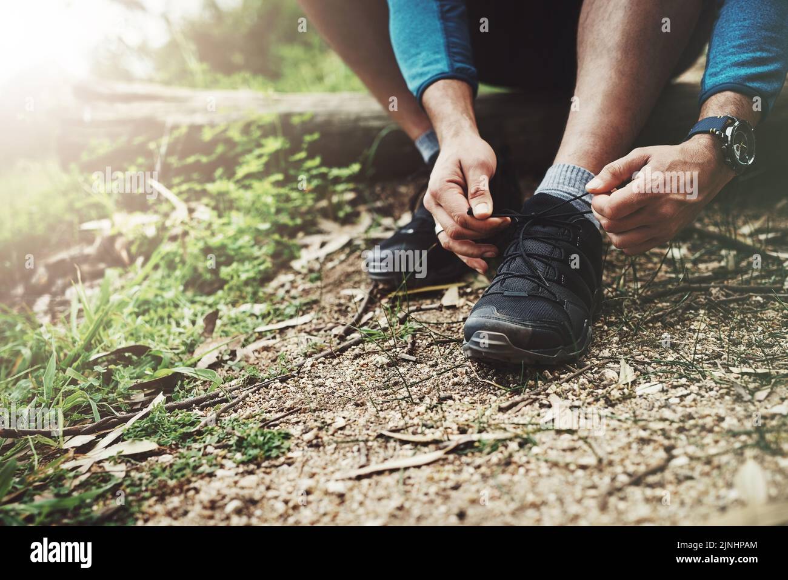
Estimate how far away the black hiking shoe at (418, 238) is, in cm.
73.4
